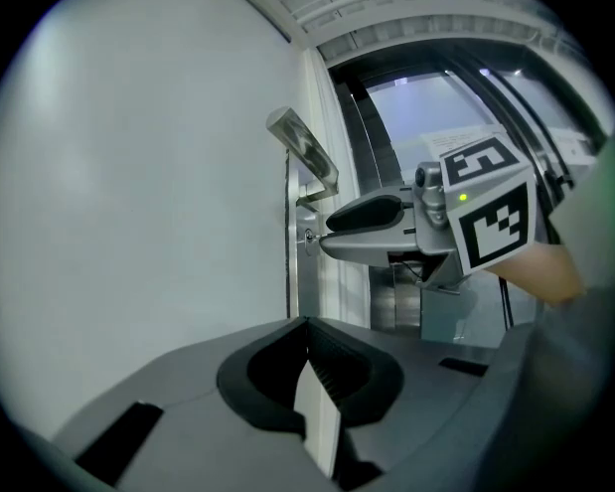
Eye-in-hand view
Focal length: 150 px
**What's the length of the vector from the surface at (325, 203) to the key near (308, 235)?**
My estimate is 8.5 centimetres.

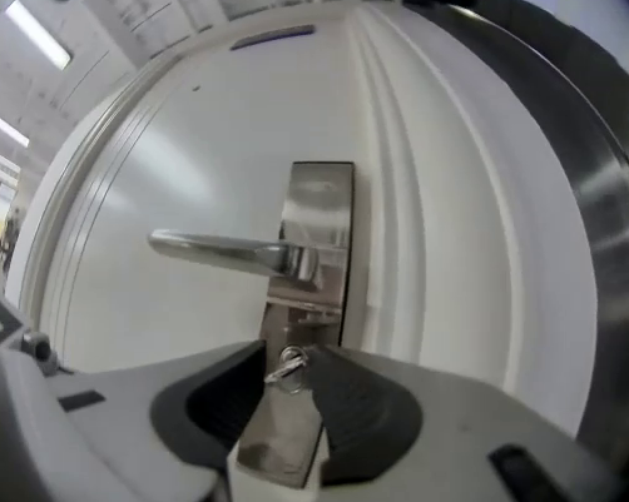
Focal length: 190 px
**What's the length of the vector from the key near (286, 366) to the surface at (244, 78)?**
My estimate is 51.0 centimetres.

